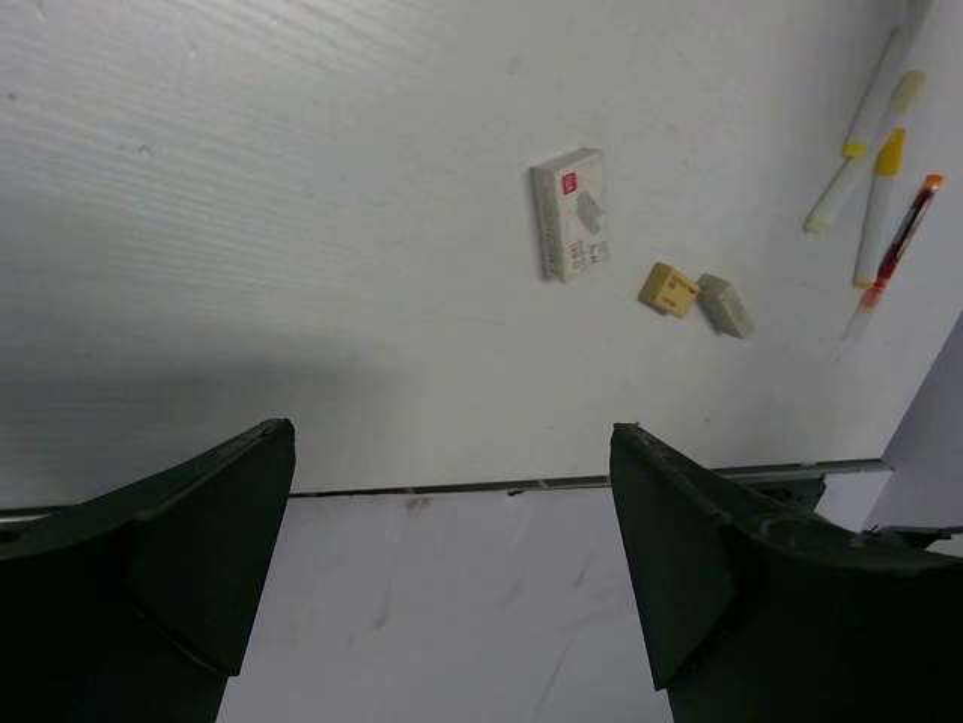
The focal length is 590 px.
The physical width of the white eraser located at (569,181) comes out to 3 centimetres.
To fit around the grey eraser located at (719,302), the fingers should spread 2 centimetres.
Judging from the image, the white eraser located at (569,181) is about 5 centimetres long.
Straight-line distance, the yellow eraser located at (670,292) to the grey eraser located at (719,302): 4 centimetres.
Of the two, the white eraser located at (569,181) and the yellow eraser located at (670,292), the one nearest the camera is the white eraser.
